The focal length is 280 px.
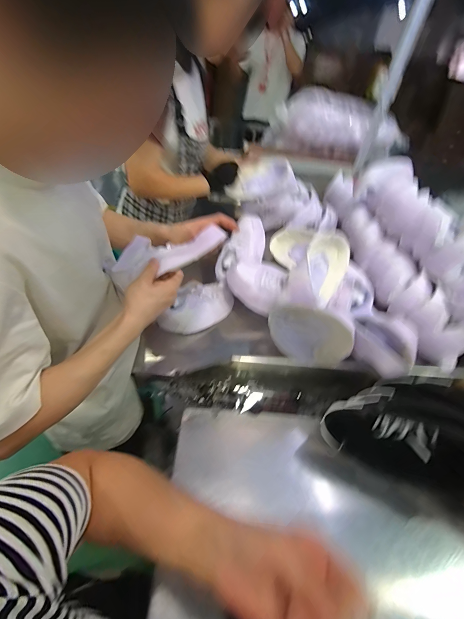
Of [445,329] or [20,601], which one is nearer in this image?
[20,601]

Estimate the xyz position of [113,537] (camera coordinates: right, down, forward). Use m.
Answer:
(-0.119, 0.229, 0.286)

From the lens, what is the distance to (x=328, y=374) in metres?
0.618

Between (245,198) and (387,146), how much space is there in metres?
0.956

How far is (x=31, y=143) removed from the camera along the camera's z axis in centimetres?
30.1

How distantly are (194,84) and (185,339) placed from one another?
74.8 cm

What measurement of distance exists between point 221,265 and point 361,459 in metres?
0.549

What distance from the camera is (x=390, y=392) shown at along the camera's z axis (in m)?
0.494

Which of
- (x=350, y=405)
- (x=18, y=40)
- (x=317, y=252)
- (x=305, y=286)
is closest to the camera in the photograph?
(x=18, y=40)

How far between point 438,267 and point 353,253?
0.303 metres

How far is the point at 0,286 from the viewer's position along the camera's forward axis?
0.276m

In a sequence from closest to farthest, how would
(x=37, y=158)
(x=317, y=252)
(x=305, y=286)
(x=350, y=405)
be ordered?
(x=37, y=158)
(x=350, y=405)
(x=305, y=286)
(x=317, y=252)

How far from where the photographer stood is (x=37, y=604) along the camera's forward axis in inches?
7.55

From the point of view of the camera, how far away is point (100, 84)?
0.928ft

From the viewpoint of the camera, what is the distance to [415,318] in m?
0.700

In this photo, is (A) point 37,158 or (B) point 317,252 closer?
(A) point 37,158

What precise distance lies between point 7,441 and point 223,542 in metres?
0.271

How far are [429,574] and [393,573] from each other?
0.163 ft

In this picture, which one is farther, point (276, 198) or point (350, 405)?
point (276, 198)

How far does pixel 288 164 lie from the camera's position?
87.5 centimetres

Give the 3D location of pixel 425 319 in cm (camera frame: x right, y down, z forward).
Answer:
(46.5, 2.5, 68.5)

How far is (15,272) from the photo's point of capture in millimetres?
296

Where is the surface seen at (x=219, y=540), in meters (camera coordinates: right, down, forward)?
(-0.011, 0.193, 0.238)
